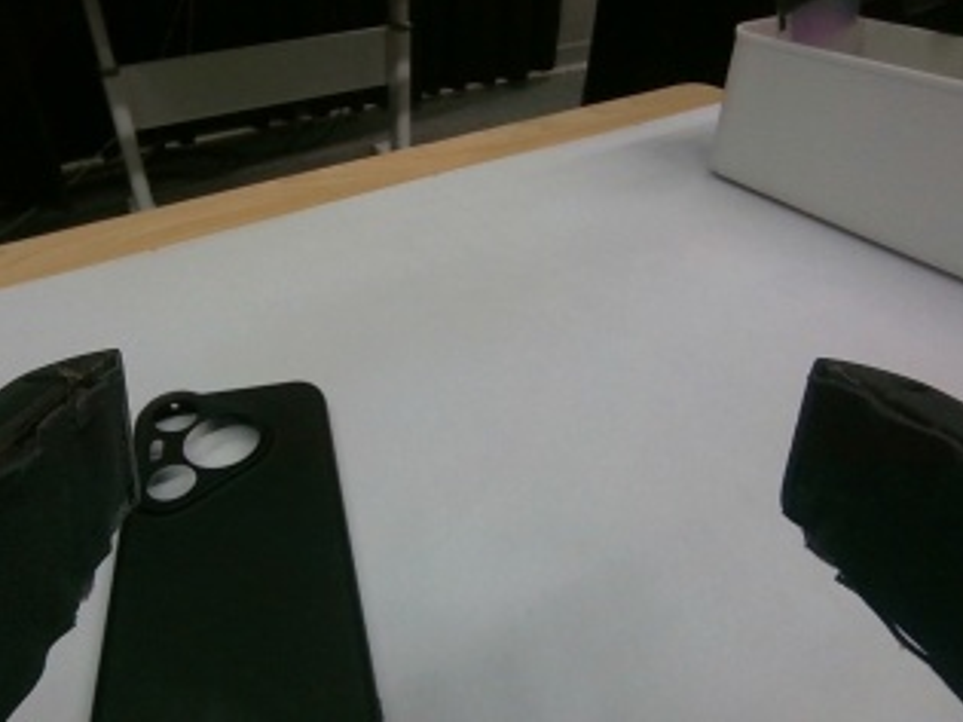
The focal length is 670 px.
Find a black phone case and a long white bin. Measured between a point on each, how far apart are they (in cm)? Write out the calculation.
Black phone case: at (230, 570), depth ≈ 21.3 cm
Long white bin: at (878, 157), depth ≈ 36.7 cm
Difference across the image ≈ 36.9 cm
Depth difference = 36.7 − 21.3 = 15.4 cm
Distance = √(difference across the image² + depth difference²) = √(36.9² + 15.4²) = 40.0 cm
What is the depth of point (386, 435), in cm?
27.3
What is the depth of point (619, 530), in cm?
23.6
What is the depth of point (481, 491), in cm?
25.0
